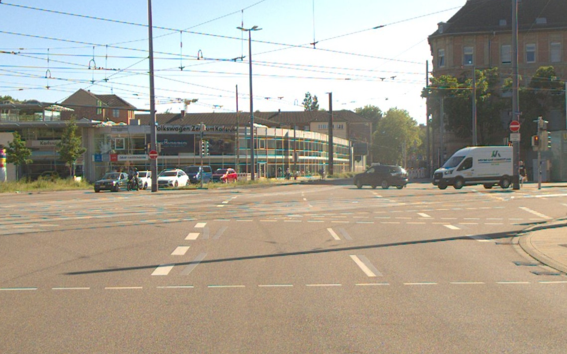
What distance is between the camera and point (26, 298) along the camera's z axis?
9985 mm

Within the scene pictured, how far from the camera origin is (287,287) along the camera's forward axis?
10877 mm

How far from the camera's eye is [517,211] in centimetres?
2748

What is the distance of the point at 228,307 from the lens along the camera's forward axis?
9.27 m

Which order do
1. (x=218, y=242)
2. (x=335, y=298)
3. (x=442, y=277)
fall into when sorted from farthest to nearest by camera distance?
(x=218, y=242) > (x=442, y=277) > (x=335, y=298)

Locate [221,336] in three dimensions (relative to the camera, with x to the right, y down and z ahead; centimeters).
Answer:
(-59, 144, 762)

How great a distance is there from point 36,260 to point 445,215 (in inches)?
590

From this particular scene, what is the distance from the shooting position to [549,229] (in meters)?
20.4

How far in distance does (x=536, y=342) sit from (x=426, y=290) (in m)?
3.36

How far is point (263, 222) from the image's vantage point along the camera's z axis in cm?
2248

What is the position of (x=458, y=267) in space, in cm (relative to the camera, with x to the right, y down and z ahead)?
(293, 144, 1346)

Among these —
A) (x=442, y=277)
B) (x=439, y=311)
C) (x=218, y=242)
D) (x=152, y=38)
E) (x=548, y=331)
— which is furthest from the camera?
(x=152, y=38)

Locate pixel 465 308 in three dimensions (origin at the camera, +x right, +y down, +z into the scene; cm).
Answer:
(212, 146, 935)

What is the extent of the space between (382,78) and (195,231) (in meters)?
20.9

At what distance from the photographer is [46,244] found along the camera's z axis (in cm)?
1669

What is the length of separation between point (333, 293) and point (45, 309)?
359 centimetres

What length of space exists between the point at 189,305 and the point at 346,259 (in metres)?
5.50

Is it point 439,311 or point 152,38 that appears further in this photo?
point 152,38

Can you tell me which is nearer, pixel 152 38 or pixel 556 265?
pixel 556 265

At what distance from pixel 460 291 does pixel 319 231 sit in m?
9.49

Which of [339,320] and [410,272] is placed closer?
[339,320]

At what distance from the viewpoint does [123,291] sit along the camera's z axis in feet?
34.3

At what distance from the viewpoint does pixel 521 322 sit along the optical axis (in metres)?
8.36
